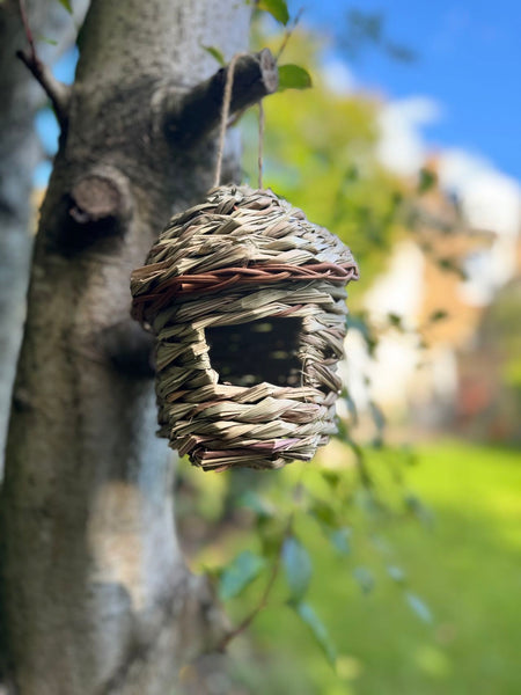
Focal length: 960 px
What distance is the leafy twig at x=264, y=594 from the camera at?
A. 64 centimetres B. 35 centimetres C. 11 centimetres D. 19 centimetres
A
What distance is the reddish wicker trim band from the camera at?
A. 6 centimetres B. 46 centimetres C. 23 centimetres D. 12 centimetres
B
What distance is the tree branch at x=212, y=93 from the camera at?
A. 30 centimetres B. 17 centimetres C. 53 centimetres
C
What distance is point x=109, y=426 from the camera at?
A. 58 centimetres B. 100 centimetres
A
What distance is point x=125, y=502 from the camera at?
A. 60 centimetres B. 18 centimetres C. 33 centimetres
A
